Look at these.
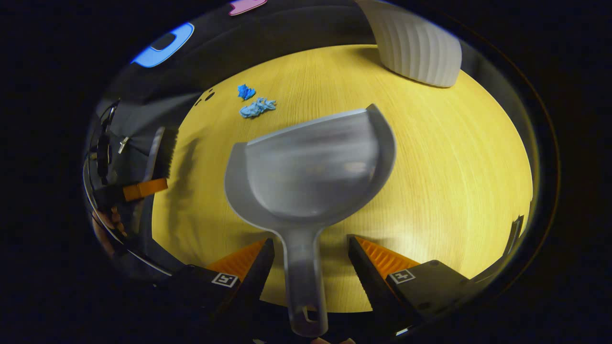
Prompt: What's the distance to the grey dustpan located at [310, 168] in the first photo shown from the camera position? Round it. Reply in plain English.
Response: From the lens, the grey dustpan located at [310, 168] in the first photo shown is about 0.18 m away.

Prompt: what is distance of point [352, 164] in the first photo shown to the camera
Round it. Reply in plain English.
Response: Point [352, 164] in the first photo shown lies at roughly 0.17 m from the camera.

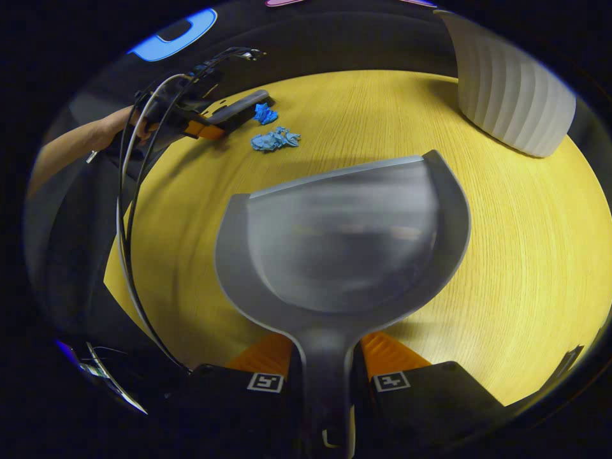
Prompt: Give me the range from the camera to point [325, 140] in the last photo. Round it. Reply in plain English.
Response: The z-distance from the camera to point [325, 140] in the last photo is 0.26 m.

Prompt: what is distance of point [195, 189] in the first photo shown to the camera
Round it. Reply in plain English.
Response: The camera's distance to point [195, 189] in the first photo shown comes out to 0.26 m.

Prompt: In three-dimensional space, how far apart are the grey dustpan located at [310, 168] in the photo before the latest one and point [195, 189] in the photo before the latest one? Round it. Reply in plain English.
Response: distance from the grey dustpan located at [310, 168] in the photo before the latest one to point [195, 189] in the photo before the latest one is roughly 0.26 m

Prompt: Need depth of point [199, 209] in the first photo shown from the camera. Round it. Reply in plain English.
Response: Point [199, 209] in the first photo shown appears at a camera distance of 0.24 m.

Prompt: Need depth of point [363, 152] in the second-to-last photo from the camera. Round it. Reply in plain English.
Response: The range from the camera to point [363, 152] in the second-to-last photo is 0.17 m.

